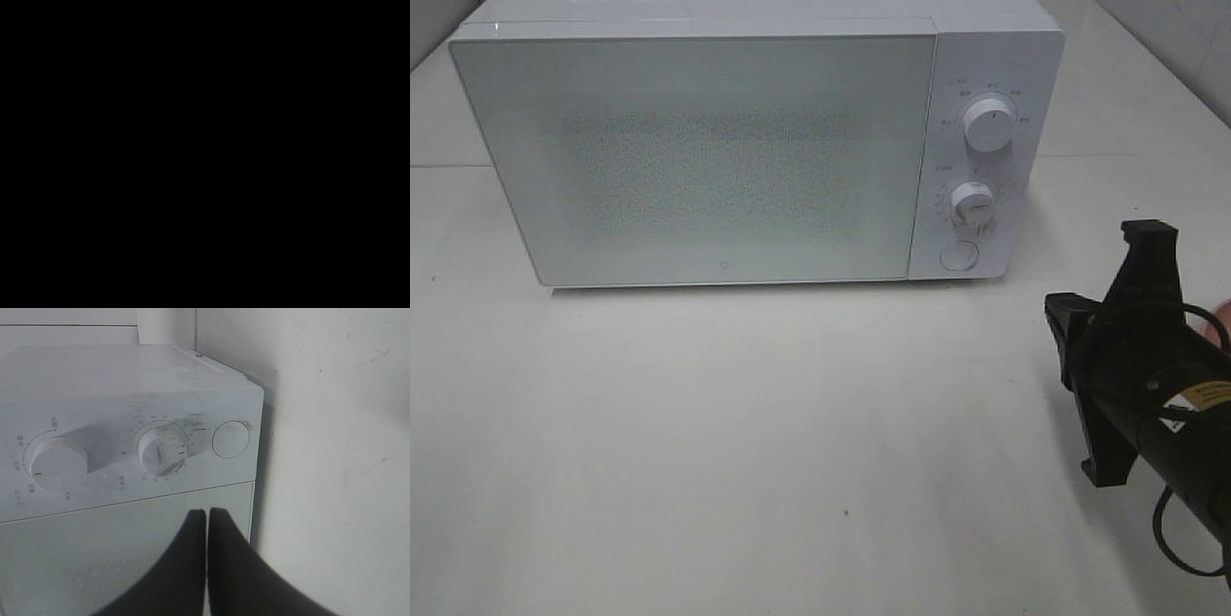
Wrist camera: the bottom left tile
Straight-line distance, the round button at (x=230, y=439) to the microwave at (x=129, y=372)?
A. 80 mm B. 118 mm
B
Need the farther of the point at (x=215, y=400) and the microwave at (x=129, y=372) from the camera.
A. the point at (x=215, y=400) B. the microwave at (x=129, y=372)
B
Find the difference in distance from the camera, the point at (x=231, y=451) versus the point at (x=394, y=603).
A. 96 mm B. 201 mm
A
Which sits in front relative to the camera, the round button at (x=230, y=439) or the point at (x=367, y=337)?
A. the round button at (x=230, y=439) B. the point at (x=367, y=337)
B
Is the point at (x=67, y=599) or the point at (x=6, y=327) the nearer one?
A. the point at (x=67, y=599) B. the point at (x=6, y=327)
A
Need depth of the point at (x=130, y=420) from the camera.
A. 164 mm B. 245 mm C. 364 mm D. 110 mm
B
